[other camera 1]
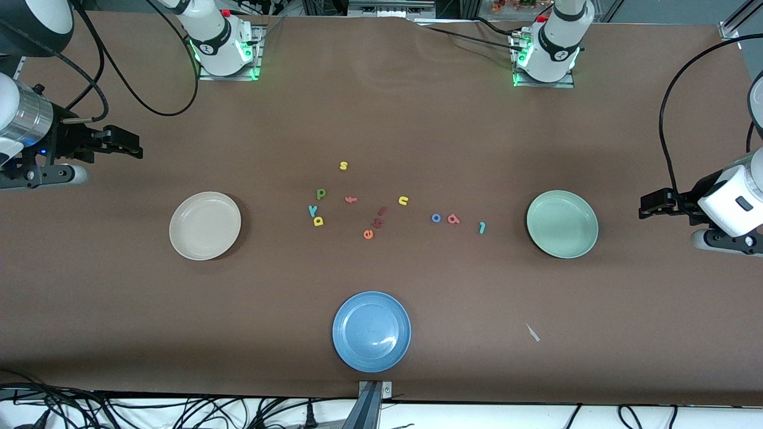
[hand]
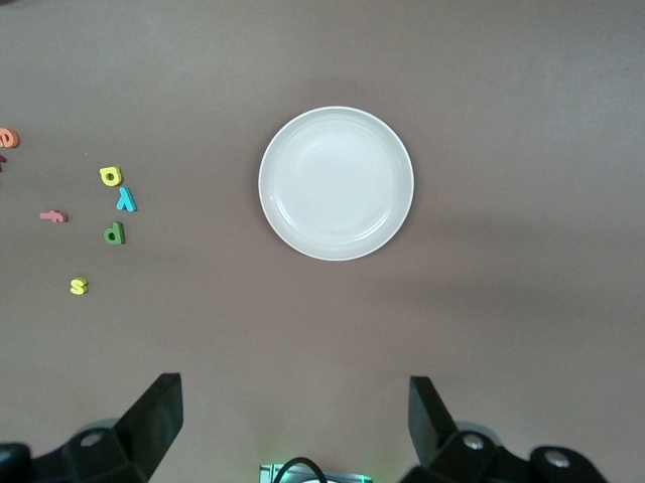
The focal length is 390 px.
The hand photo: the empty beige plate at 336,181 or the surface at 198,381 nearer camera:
the empty beige plate at 336,181
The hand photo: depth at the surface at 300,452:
669 millimeters
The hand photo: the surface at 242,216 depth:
546 millimeters
